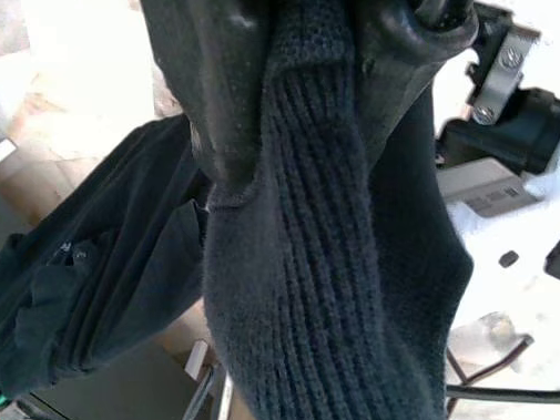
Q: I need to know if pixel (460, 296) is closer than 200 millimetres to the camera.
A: Yes.
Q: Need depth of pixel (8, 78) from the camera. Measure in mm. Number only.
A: 1073
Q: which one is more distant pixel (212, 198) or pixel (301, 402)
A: pixel (212, 198)
